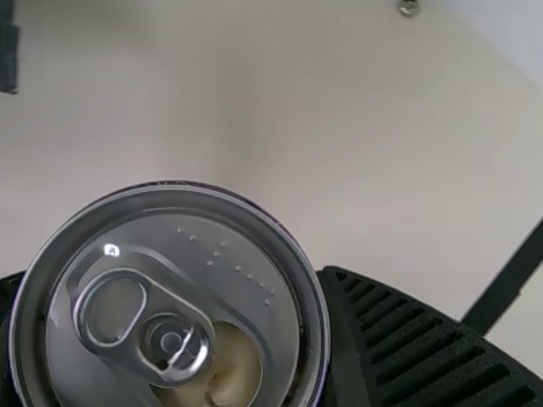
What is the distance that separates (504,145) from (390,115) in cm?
7.9

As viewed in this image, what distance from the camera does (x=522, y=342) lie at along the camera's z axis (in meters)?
0.352

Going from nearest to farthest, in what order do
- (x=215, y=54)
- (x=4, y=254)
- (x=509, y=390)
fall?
(x=509, y=390), (x=4, y=254), (x=215, y=54)

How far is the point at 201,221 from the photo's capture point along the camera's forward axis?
9.5 centimetres

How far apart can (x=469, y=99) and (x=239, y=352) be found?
32.8 cm

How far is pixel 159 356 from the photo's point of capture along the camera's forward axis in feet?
0.281

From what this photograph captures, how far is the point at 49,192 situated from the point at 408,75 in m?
0.245

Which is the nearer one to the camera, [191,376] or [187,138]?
[191,376]

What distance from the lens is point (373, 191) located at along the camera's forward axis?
1.156 ft

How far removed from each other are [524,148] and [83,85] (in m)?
0.292

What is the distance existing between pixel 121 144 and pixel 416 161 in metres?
0.191

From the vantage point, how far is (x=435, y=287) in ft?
1.143

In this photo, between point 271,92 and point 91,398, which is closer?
point 91,398

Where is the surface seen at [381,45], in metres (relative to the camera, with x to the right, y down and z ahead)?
(0.072, -0.104, 0.370)

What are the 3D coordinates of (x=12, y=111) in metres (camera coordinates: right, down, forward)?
(-0.161, -0.058, 0.323)

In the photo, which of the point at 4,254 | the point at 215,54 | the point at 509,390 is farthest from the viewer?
the point at 215,54

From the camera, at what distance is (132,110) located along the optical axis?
33.5 centimetres

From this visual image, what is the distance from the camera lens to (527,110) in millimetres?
379

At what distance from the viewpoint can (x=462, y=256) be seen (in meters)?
0.355

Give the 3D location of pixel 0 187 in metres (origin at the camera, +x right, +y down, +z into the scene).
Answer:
(-0.166, -0.011, 0.314)

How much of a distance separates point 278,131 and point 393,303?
0.844 feet

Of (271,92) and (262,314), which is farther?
(271,92)

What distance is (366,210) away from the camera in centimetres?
34.9
